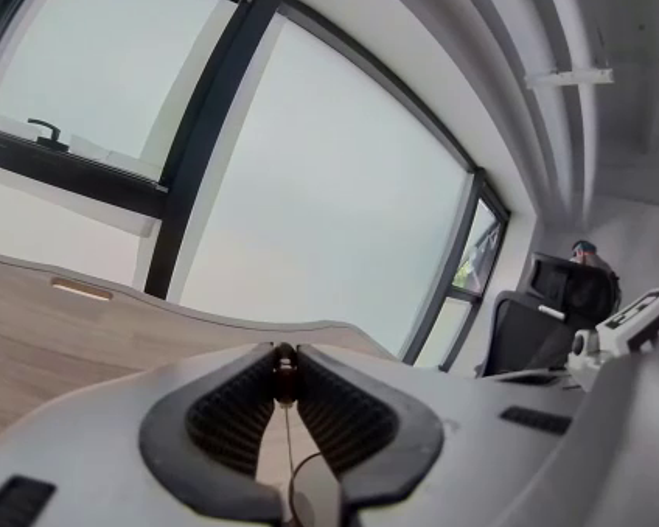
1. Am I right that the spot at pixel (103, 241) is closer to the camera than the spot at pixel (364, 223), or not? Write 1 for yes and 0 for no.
1
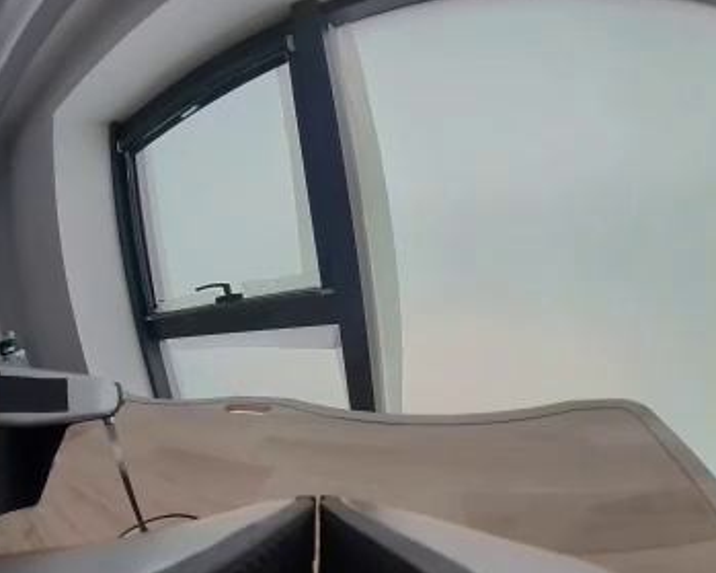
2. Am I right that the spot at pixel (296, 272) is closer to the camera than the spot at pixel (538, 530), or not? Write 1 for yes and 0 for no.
0
